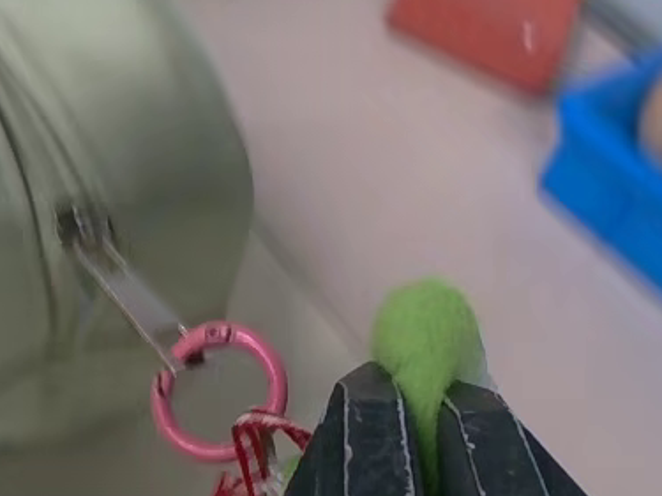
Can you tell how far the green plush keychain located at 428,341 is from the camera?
roughly 8.8 cm
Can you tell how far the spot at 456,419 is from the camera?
roughly 7.6 cm
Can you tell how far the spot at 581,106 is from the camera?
roughly 37.3 cm
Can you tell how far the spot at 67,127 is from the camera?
roughly 14.7 cm
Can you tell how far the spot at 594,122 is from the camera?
roughly 36.2 cm
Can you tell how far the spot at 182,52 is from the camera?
roughly 17.3 cm
